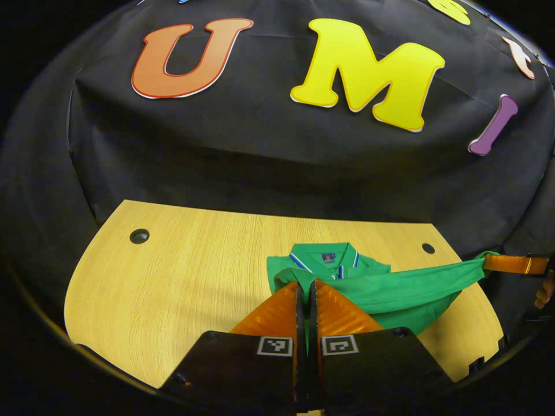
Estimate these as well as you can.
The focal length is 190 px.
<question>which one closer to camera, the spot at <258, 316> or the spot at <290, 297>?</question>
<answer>The spot at <258, 316>.</answer>
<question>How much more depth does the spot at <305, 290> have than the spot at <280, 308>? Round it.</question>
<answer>3cm.</answer>
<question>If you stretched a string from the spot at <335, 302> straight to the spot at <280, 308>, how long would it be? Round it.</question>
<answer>4cm.</answer>
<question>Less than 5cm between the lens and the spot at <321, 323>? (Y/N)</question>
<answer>N.</answer>
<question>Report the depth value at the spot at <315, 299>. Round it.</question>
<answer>11cm.</answer>
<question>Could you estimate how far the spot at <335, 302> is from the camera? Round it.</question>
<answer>10cm.</answer>
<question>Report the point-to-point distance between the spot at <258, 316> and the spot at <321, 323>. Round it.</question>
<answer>4cm.</answer>
